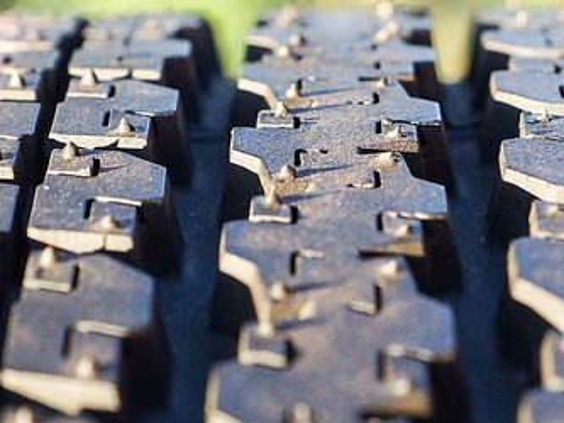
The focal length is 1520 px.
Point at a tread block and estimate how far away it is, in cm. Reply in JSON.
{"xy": [329, 239], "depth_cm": 30.1}
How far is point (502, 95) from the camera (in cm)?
36.2
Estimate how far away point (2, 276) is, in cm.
30.1
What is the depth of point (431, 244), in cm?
30.7
